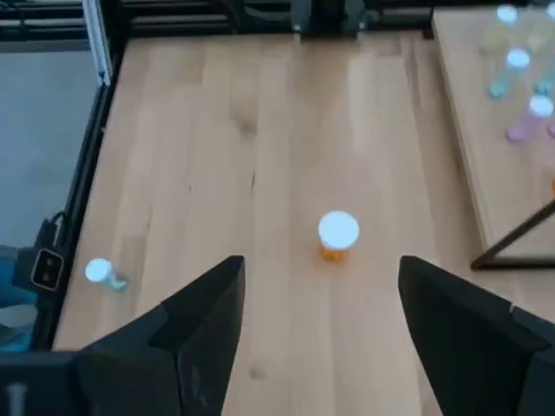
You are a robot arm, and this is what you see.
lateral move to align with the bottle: right by 5 cm
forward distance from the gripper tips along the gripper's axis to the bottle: 28 cm
